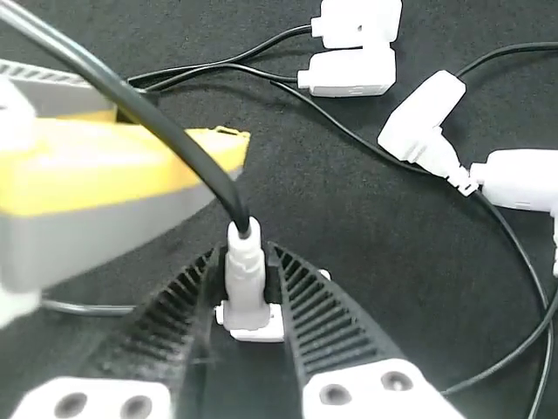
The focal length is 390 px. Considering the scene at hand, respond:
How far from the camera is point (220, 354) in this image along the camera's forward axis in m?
0.195

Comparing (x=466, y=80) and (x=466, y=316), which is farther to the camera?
(x=466, y=80)

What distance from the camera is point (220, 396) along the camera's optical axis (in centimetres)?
18.7

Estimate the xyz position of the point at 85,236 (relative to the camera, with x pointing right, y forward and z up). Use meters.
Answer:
(-0.036, 0.075, -0.006)

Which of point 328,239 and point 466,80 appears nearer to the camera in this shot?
point 328,239

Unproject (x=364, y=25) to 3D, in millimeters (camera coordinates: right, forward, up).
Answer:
(58, 252, 113)

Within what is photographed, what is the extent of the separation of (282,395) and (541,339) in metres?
0.123

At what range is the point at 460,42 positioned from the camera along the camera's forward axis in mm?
261

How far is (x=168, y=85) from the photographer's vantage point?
26.6cm

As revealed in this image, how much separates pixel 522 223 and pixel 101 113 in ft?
0.674

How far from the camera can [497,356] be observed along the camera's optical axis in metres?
0.183

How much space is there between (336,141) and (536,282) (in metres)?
0.125

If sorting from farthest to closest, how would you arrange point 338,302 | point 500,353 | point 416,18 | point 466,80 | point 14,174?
point 416,18
point 466,80
point 500,353
point 338,302
point 14,174

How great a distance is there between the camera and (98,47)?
28.9 cm

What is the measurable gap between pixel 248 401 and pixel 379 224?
4.33 inches

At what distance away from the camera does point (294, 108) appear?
251 millimetres

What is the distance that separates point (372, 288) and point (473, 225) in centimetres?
6.4

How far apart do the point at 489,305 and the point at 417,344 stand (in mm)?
40

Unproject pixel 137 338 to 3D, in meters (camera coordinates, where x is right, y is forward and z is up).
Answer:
(-0.030, 0.089, -0.030)

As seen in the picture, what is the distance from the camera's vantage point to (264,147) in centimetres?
24.2

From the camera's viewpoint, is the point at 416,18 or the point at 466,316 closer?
the point at 466,316

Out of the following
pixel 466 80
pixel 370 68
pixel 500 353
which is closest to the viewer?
pixel 500 353

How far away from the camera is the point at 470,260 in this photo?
202 mm
